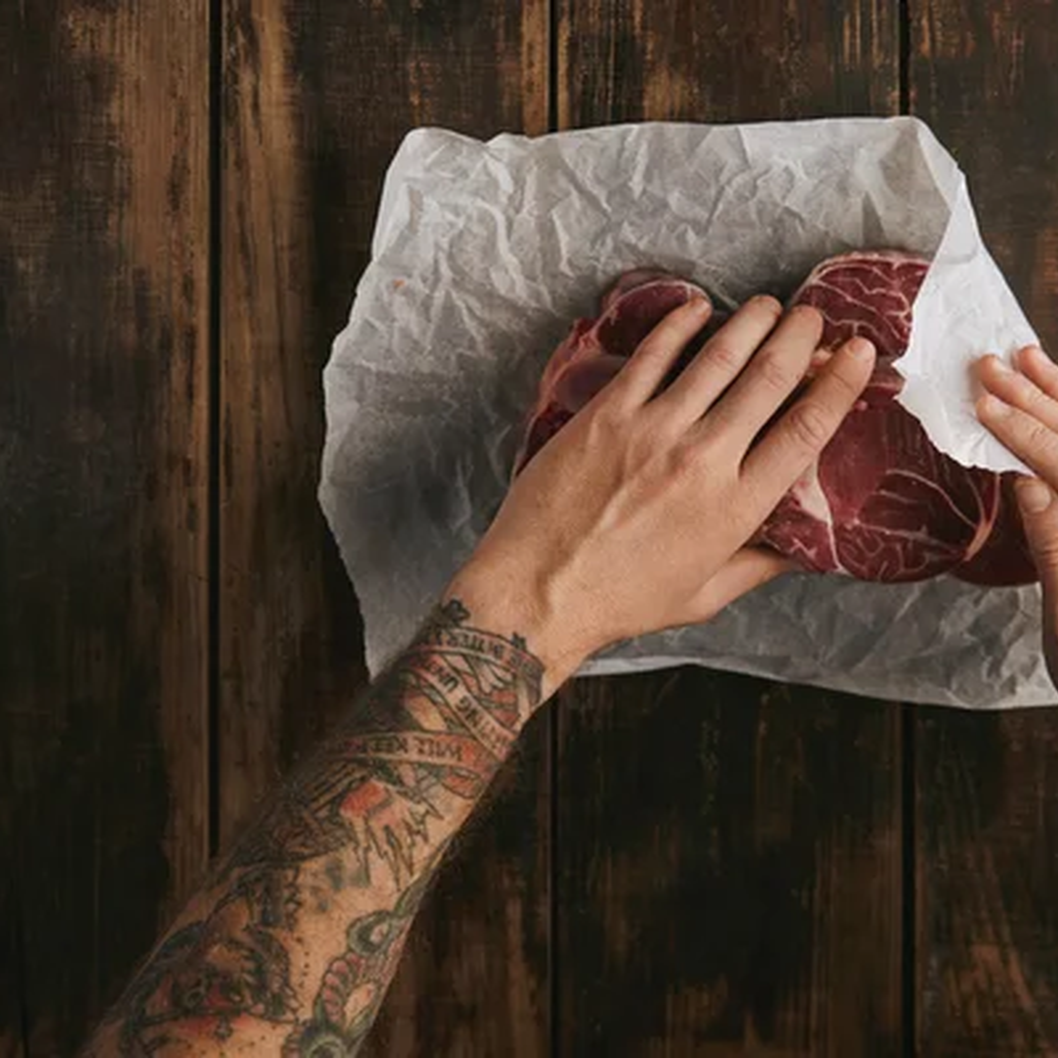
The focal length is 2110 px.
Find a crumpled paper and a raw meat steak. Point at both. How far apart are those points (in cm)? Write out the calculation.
Crumpled paper: at (548, 273), depth ≈ 97.2 cm
Raw meat steak: at (868, 453), depth ≈ 92.8 cm
Offset in the image plane ≈ 16.7 cm
Depth offset = 97.2 - 92.8 = 4.4 cm
Straight-line distance = sqrt(offset in the image plane^2 + depth offset^2) = sqrt(16.7^2 + 4.4^2) = 17.3 cm
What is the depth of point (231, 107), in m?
1.014
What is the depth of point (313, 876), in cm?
83.4
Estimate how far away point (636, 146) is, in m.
0.973
